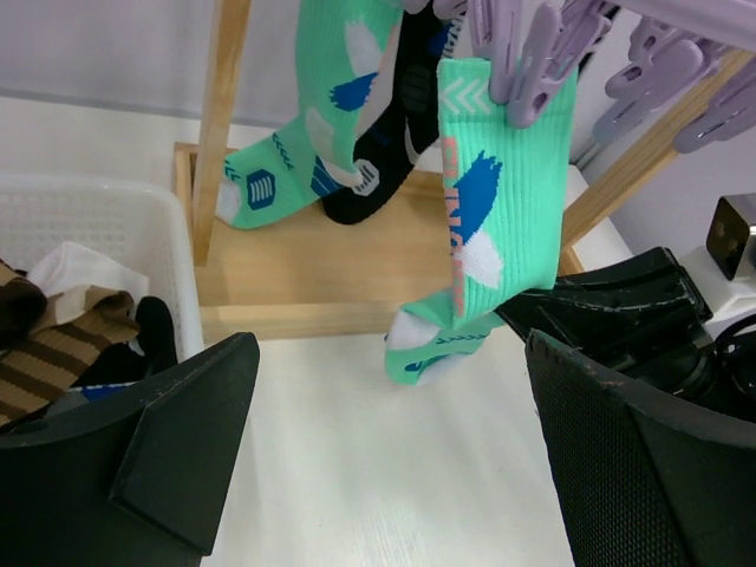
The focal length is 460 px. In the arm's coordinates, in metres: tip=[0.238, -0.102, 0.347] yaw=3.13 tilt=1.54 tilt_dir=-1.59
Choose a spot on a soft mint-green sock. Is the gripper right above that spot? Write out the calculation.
Soft mint-green sock: at (300, 164)
Spot straight below the gripper: (246, 527)
Gap right in the picture ≈ -0.022 m (as if seen from straight overhead; perspective puts the point's pixel right of the landing spot)
Gap up in the picture ≈ 0.360 m
Picture right, in the arm's axes = (cos(yaw), sin(yaw)) = (cos(3.13), sin(3.13)) = (-1.000, 0.012)
Picture up, in the arm's axes = (-sin(yaw), cos(yaw)) = (-0.012, -1.000)
Move = gap right × picture right + gap up × picture up = -0.022 × (-1.000, 0.012) + 0.360 × (-0.012, -1.000) = (0.018, -0.360) m
Target = tip + move = (0.238, -0.102) + (0.018, -0.360) = (0.256, -0.462) m
Length of the move = √(0.018² + (-0.360)²) = 0.360 m
Lined up (within 0.02 m)? 0.360 ≥ 0.02, so no
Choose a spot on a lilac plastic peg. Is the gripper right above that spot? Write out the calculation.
Lilac plastic peg: at (728, 117)
Spot straight below the gripper: (246, 527)
Gap right in the picture ≈ 0.194 m
Gap up in the picture ≈ 0.168 m
Picture right, in the arm's axes = (cos(yaw), sin(yaw)) = (cos(3.13), sin(3.13)) = (-1.000, 0.012)
Picture up, in the arm's axes = (-sin(yaw), cos(yaw)) = (-0.012, -1.000)
Move = gap right × picture right + gap up × picture up = 0.194 × (-1.000, 0.012) + 0.168 × (-0.012, -1.000) = (-0.196, -0.166) m
Target = tip + move = (0.238, -0.102) + (-0.196, -0.166) = (0.042, -0.268) m
Length of the move = √((-0.196)² + (-0.166)²) = 0.257 m
Lined up (within 0.02 m)? 0.257 ≥ 0.02, so no
